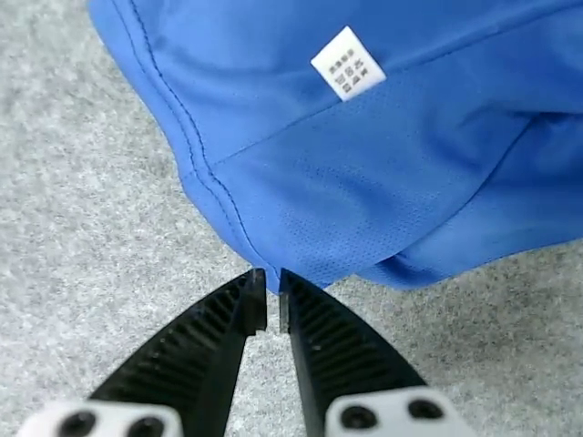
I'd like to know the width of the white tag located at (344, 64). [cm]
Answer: 1.8 cm.
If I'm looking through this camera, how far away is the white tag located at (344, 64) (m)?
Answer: 0.151 m.
